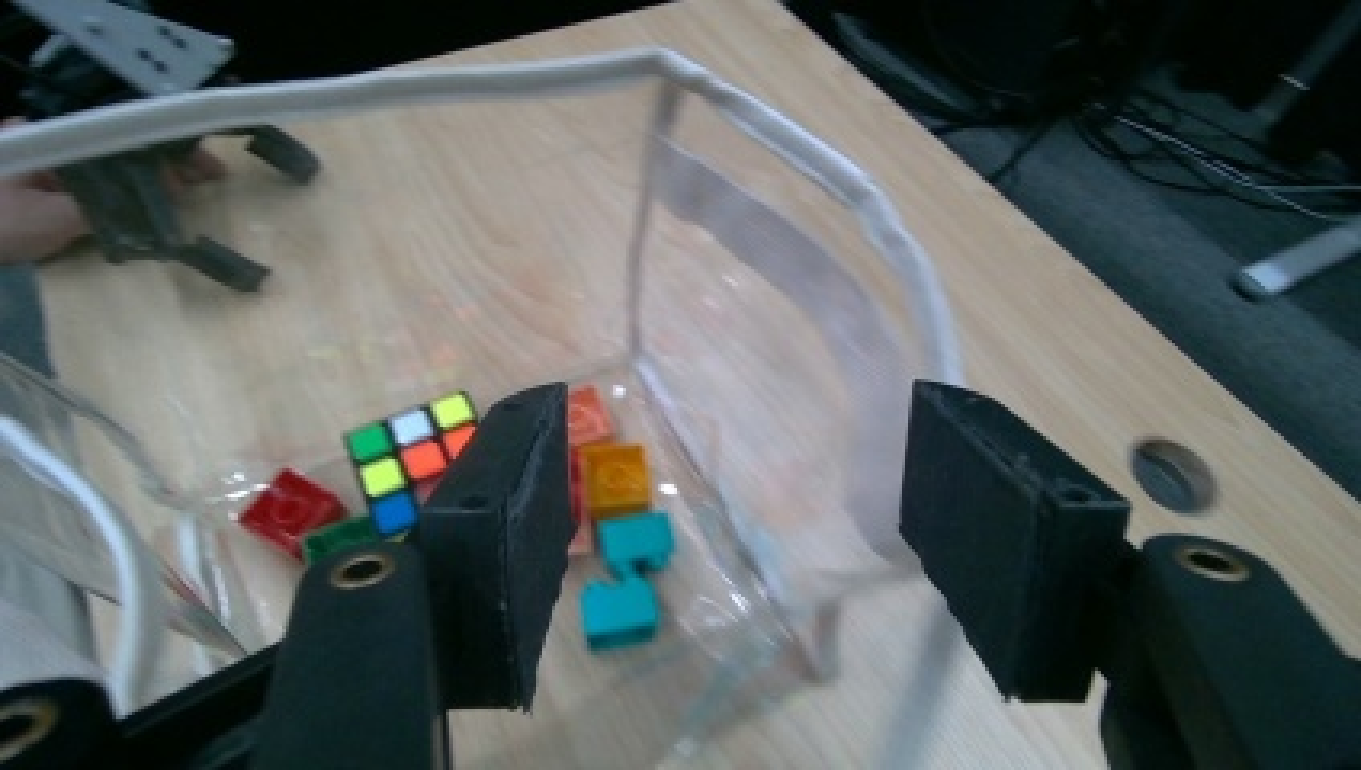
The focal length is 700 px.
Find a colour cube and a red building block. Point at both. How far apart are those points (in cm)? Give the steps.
Colour cube: at (402, 447), depth ≈ 29.8 cm
Red building block: at (296, 505), depth ≈ 31.7 cm
Gap across the image ≈ 6.3 cm
Depth gap = 31.7 − 29.8 = 1.9 cm
Total distance = √(gap across the image² + depth gap²) = √(6.3² + 1.9²) = 6.6 cm
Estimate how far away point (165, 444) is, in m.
0.348
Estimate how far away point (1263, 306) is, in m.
1.403
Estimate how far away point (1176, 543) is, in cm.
6.7
